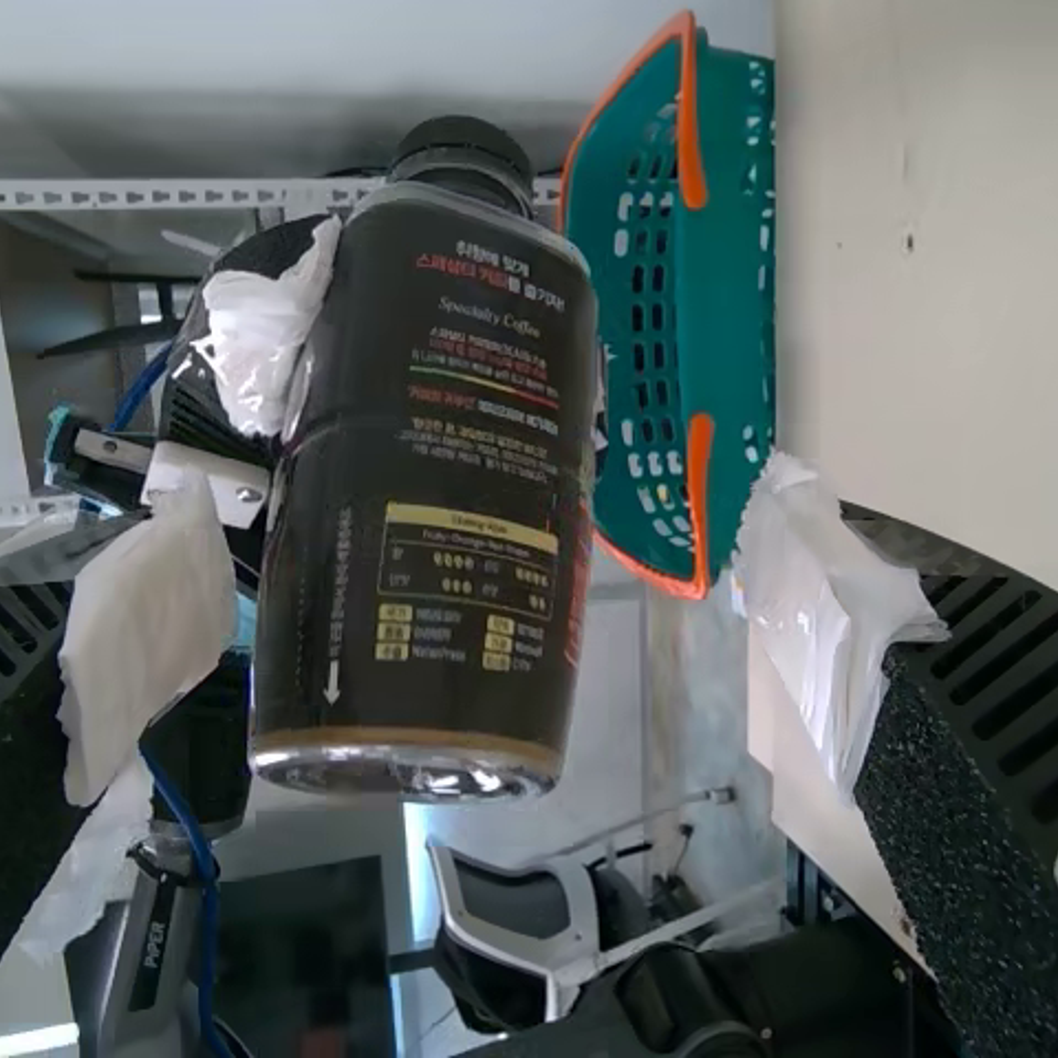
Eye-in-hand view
Input: Does the bottle fit in 9 centimetres of space side to side?
Output: Yep.
Input: How far off is the bottle from whoever took this picture? (in centimeters)
Output: It's roughly 16.2 centimetres from the lens.
